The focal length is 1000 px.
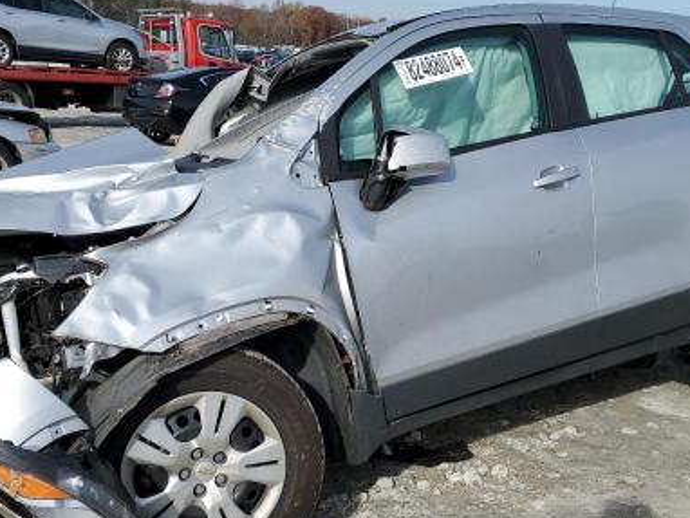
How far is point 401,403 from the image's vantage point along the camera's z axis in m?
3.66

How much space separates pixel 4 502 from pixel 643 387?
12.1ft

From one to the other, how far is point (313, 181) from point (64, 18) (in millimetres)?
16399

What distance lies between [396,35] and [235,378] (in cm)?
156

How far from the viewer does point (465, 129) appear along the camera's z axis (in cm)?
395

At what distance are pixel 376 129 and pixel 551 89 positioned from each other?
87cm

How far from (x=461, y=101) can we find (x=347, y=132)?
0.56 m

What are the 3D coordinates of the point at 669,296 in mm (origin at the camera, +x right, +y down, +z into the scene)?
(1424, 167, 4401)

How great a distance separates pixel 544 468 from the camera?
432 centimetres

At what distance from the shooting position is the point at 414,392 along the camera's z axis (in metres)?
3.69

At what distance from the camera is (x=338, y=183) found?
359 cm

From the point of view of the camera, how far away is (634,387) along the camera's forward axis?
214 inches

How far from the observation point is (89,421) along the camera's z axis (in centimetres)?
306

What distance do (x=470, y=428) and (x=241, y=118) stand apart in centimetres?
181

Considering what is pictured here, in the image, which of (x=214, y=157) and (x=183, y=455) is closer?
(x=183, y=455)

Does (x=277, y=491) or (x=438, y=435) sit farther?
(x=438, y=435)

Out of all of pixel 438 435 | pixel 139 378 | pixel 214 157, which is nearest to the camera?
pixel 139 378

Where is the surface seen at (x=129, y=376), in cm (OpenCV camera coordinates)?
(-67, 37, 311)

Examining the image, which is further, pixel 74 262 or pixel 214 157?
pixel 214 157

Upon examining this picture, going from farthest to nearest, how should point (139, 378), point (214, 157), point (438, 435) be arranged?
point (438, 435)
point (214, 157)
point (139, 378)

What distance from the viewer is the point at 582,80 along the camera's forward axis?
14.1 feet

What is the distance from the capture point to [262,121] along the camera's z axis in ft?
13.4

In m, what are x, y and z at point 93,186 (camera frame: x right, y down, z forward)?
(-0.91, -0.26, 3.64)
